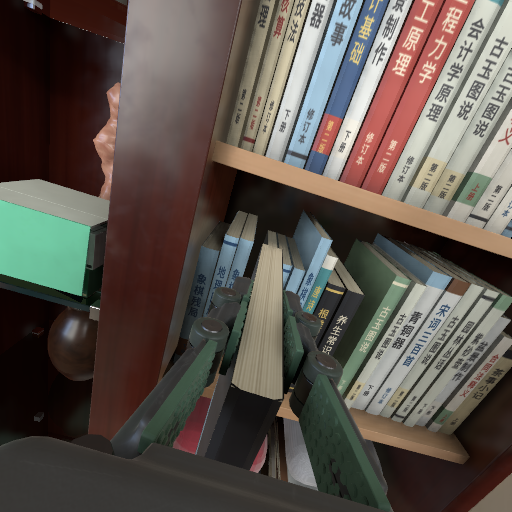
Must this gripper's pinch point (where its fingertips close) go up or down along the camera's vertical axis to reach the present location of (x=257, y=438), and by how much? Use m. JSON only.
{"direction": "down", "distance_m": 0.039}

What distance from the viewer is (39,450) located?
0.035 meters

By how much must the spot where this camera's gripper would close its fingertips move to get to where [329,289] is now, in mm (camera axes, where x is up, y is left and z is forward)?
(-9, -95, 177)

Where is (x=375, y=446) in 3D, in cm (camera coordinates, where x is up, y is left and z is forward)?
(-45.6, -28.6, 60.8)

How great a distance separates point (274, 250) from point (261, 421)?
6.73 inches

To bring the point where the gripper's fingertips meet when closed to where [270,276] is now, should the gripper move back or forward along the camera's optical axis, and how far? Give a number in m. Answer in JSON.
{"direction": "forward", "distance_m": 0.032}

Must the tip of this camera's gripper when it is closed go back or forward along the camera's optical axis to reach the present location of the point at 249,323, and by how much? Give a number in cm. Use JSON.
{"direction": "back", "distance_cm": 3.0}

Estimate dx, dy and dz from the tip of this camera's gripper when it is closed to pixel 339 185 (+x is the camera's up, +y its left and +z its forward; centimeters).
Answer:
(11.0, -8.2, 9.8)

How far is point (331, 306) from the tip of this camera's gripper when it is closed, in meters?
0.214

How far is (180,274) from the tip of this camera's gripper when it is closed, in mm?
150

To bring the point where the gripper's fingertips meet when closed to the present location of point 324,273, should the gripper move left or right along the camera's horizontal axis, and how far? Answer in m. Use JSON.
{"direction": "right", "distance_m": 0.086}

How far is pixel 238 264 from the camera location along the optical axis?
0.333 m

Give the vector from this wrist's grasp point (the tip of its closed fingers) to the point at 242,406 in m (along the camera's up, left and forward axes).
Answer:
(-0.022, 0.010, -0.067)

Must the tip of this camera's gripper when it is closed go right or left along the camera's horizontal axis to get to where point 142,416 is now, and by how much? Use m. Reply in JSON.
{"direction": "left", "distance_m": 0.035}

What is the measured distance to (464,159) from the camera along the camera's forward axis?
27.9 centimetres

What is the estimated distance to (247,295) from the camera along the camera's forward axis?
0.153m

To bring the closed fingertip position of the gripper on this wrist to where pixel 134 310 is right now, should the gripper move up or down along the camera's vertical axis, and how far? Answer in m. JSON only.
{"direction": "down", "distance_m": 0.029}

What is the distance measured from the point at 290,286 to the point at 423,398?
0.959 ft

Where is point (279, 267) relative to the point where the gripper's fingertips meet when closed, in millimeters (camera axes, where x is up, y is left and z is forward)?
(27, -16, 53)

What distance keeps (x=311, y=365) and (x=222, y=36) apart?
24.9cm
